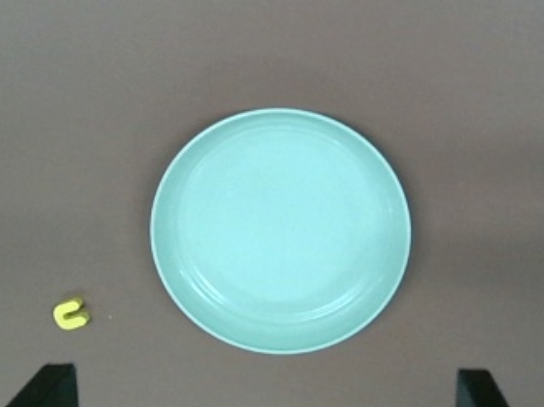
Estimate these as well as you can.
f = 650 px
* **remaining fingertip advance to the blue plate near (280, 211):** 13.5 inches.
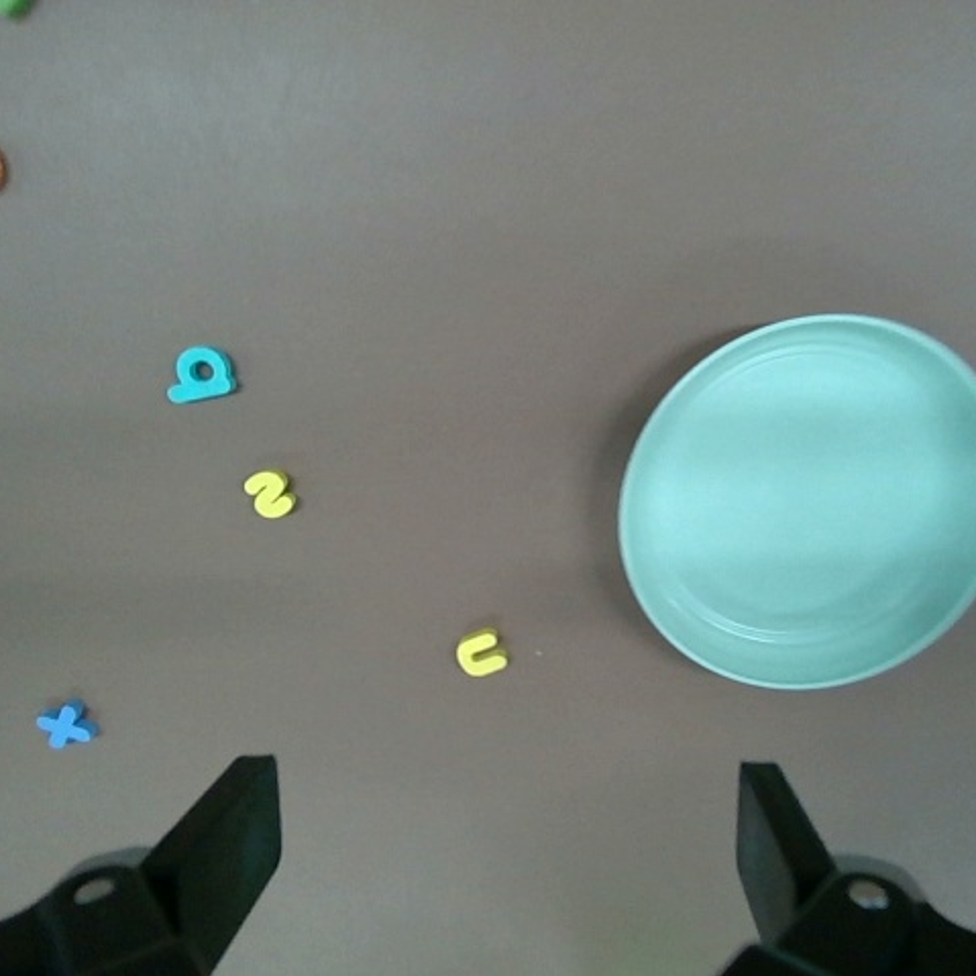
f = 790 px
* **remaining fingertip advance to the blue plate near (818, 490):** 10.0 inches.
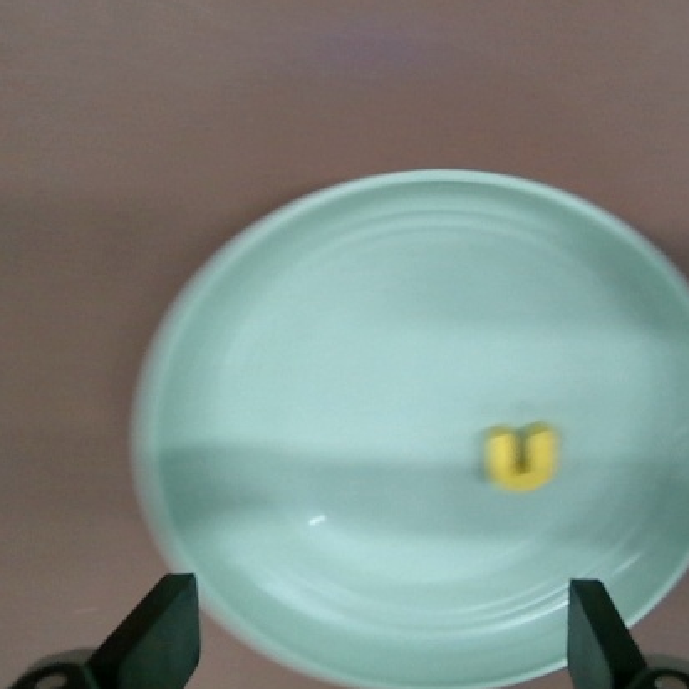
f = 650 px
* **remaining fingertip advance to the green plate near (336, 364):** 2.7 inches.
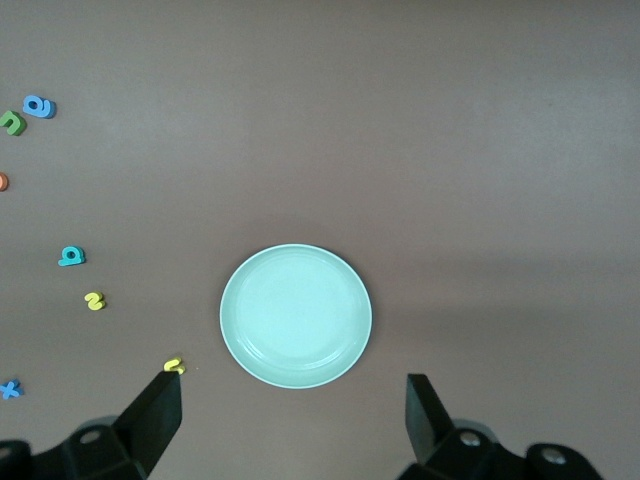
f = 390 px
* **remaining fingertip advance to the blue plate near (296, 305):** 13.9 inches.
